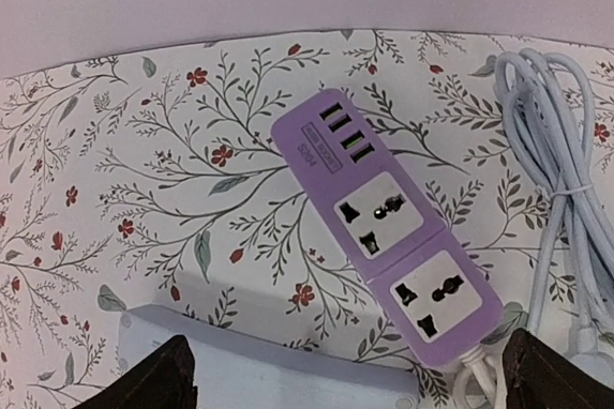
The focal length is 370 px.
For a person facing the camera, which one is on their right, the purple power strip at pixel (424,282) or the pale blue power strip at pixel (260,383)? the pale blue power strip
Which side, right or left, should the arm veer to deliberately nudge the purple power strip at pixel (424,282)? right
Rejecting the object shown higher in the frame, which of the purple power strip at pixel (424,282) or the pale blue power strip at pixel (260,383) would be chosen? the pale blue power strip
